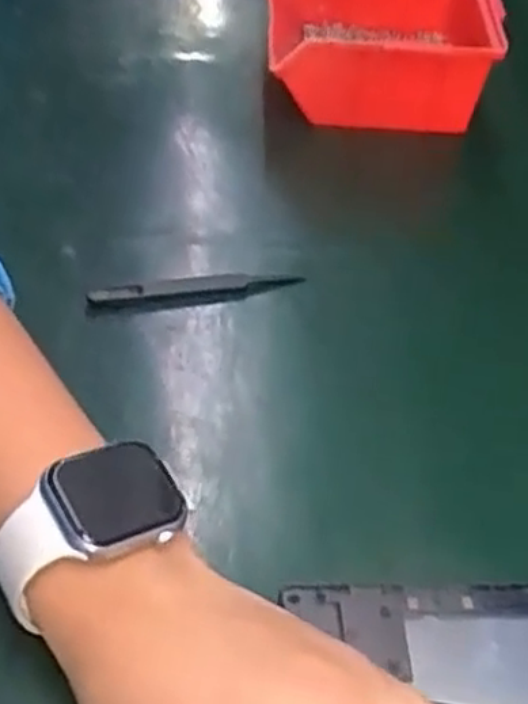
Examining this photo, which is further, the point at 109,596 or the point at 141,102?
the point at 141,102

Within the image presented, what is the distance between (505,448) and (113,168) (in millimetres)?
272

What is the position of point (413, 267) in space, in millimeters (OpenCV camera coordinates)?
(87, -50, 536)

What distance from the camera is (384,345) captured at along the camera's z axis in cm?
53.9

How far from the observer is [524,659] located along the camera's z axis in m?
0.340

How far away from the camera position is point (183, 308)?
45.6 cm

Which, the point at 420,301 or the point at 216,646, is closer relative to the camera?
the point at 216,646

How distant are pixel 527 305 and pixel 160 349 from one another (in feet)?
0.717

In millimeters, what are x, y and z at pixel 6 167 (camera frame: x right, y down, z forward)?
(-157, -112, 536)

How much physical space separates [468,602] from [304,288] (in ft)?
0.616

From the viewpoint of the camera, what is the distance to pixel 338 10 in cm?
60.5

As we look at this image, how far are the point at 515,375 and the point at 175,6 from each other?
1.118ft

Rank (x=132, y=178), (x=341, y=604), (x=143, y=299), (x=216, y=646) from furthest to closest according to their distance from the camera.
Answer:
(x=132, y=178), (x=143, y=299), (x=341, y=604), (x=216, y=646)

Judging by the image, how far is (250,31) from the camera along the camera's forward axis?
0.599 m

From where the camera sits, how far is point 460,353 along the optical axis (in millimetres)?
535

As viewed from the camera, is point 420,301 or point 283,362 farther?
point 420,301

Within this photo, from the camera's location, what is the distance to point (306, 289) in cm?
47.9

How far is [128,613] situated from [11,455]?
0.078m

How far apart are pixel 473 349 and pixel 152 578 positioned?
0.948 feet

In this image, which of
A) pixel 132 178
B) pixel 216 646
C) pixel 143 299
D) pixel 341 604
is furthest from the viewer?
pixel 132 178

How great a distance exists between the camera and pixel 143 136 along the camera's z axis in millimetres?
522

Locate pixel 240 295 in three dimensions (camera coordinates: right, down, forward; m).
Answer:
(-0.012, -0.029, 0.464)

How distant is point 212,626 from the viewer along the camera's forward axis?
0.288 metres
